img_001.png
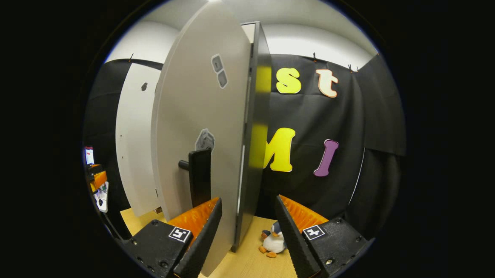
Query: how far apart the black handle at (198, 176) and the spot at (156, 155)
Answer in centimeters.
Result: approximately 5.2 centimetres
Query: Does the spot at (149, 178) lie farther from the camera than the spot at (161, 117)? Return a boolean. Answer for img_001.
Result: true
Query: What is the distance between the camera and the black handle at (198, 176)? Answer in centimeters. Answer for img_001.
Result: approximately 12.0 centimetres
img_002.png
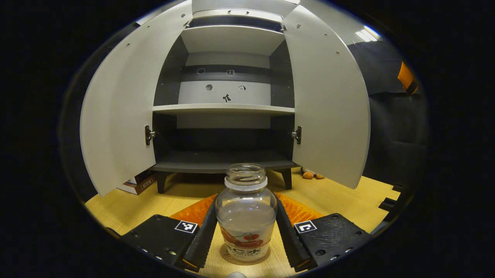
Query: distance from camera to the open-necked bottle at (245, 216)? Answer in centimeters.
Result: approximately 9.0 centimetres
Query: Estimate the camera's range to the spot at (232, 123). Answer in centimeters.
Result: approximately 58.1 centimetres
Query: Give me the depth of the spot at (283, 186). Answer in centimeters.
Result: approximately 46.3 centimetres
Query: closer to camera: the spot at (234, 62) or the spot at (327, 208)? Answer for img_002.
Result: the spot at (327, 208)
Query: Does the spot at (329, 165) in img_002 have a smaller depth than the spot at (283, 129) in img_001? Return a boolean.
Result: true
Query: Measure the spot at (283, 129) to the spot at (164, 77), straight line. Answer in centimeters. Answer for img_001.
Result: approximately 74.1 centimetres
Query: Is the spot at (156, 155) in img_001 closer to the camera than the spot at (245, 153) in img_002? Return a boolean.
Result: true
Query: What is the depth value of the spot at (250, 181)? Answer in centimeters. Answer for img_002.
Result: approximately 10.8 centimetres
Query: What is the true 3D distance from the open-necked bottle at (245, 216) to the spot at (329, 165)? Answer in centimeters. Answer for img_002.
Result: approximately 25.0 centimetres
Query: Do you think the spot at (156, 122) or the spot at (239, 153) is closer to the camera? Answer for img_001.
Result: the spot at (156, 122)
